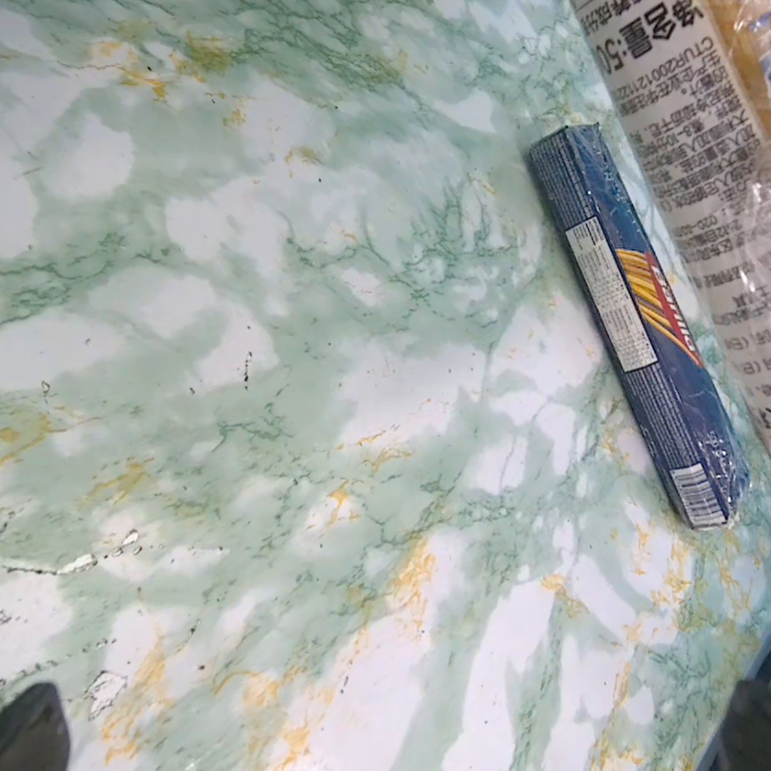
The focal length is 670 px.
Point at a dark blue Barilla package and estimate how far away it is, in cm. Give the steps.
Position in the image: (666, 379)
Edge pixels: (561, 130), (725, 522)
Apparent size = √((725 - 561)² + (522 - 130)²) = 425 px
True size ≈ 26.5 cm
Distance = focal length · true size / apparent size = 670 · 26.5 / 425 = 41.8 cm
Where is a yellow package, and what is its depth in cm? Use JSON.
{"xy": [766, 129], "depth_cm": 16.6}
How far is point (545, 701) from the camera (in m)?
0.327
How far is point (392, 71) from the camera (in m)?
0.396
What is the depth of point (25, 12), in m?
0.248
